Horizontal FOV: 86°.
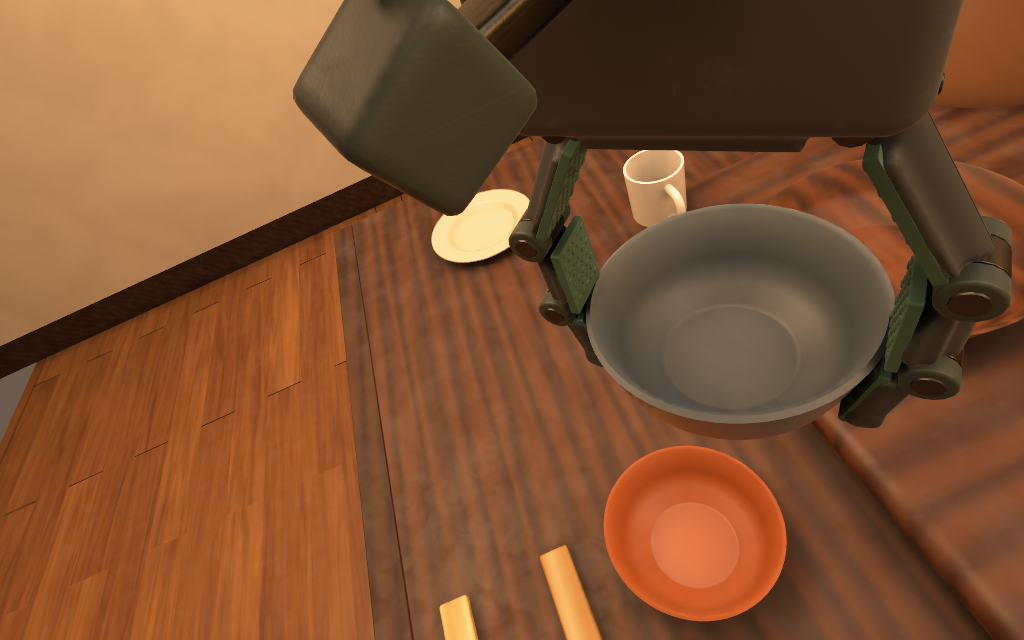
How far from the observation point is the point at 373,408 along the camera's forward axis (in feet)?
2.451

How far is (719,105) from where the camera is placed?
0.370 feet

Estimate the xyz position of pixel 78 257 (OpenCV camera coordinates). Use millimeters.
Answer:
(-1811, -261, 2298)

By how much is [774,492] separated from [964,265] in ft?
1.457

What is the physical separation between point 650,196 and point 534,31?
2.103 feet

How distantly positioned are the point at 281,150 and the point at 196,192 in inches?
15.48

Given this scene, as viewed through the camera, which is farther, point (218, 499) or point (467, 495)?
point (218, 499)

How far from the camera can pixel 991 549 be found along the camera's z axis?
410 mm

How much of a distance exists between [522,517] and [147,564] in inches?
62.53

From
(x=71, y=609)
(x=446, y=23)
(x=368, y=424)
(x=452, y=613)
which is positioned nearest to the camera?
(x=446, y=23)

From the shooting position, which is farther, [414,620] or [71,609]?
[71,609]

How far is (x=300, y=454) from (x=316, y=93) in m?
1.813

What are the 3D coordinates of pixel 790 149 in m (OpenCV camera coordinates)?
(0.061, -0.037, 0.120)

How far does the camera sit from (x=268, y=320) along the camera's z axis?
7.284 feet

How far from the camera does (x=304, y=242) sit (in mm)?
2523

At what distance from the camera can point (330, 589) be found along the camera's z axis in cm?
139.8

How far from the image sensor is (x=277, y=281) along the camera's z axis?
7.820 feet

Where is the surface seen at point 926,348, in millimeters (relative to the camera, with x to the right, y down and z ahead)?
(122, 8, 162)

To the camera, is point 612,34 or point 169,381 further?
point 169,381

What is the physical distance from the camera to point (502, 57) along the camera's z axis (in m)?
0.076

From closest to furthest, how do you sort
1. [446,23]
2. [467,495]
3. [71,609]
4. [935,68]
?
1. [446,23]
2. [935,68]
3. [467,495]
4. [71,609]

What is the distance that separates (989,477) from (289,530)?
5.150ft

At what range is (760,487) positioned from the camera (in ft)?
1.577
